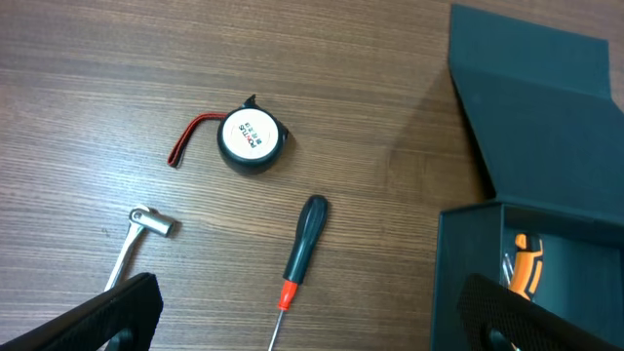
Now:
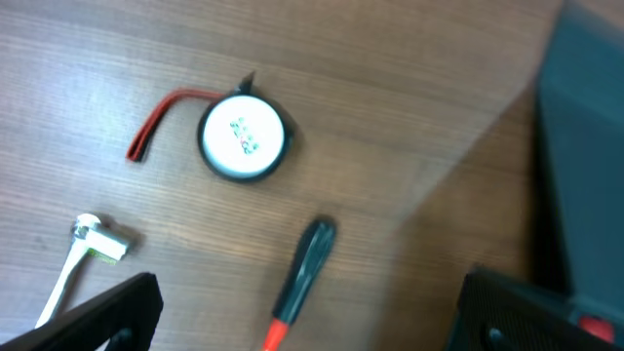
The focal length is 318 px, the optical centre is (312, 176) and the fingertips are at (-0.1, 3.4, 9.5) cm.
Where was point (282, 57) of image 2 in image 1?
[274, 86]
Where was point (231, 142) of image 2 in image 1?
[241, 140]
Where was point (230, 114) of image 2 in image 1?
[239, 121]
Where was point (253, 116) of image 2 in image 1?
[255, 121]
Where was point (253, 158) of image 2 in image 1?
[257, 149]
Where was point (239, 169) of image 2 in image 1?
[248, 157]
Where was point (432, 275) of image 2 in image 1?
[415, 242]
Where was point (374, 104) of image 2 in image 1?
[347, 113]
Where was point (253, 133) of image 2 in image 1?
[256, 132]
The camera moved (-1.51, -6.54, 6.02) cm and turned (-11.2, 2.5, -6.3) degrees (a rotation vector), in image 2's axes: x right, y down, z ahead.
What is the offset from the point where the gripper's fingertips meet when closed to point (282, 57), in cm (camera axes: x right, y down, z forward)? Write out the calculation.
Same point in image 1: (274, 86)
Lens distortion: small
With the camera's turn undone = (274, 86) rotated by (11.2, -2.5, 6.3) degrees = (271, 8)
Parallax in y = 8 − 57 = -49 px
Pixels from centre = 8 − 176 = -168 px
Depth = (focal length × move down − pixels from centre × move ahead) ÷ parallax = (318 × (-6.54) − (-168) × 6.02) ÷ (-49) = (-2079.72 − (-1011.36)) ÷ (-49) = -1068.36 ÷ (-49) = 21.8 cm
Right of the camera = (x − centre x) × depth ÷ focal length = (282 − 312) × 21.8 ÷ 318 = -2.1 cm
Down from the camera = (y − centre y) × depth ÷ focal length = (57 − 176) × 21.8 ÷ 318 = -8.2 cm
Offset = (right, down, depth) − fingertips = (-2.1, -8.2, 21.8) − (-0.1, 3.4, 9.5) = (-2.0, -11.6, 12.3) cm
Between the fingers? no
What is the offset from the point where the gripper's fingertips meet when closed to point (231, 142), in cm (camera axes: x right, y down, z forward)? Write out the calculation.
Same point in image 1: (241, 140)
Lens distortion: small
With the camera's turn undone = (241, 140) rotated by (11.2, -2.5, 6.3) degrees = (231, 65)
Parallax in y = 65 − 142 = -77 px
Pixels from centre = 65 − 176 = -111 px
Depth = (focal length × move down − pixels from centre × move ahead) ÷ parallax = (318 × (-6.54) − (-111) × 6.02) ÷ (-77) = (-2079.72 − (-668.22)) ÷ (-77) = -1411.5 ÷ (-77) = 18.3 cm
Right of the camera = (x − centre x) × depth ÷ focal length = (231 − 312) × 18.3 ÷ 318 = -4.7 cm
Down from the camera = (y − centre y) × depth ÷ focal length = (142 − 176) × 18.3 ÷ 318 = -2.0 cm
Offset = (right, down, depth) − fingertips = (-4.7, -2.0, 18.3) − (-0.1, 3.4, 9.5) = (-4.6, -5.4, 8.8) cm
Between the fingers? no
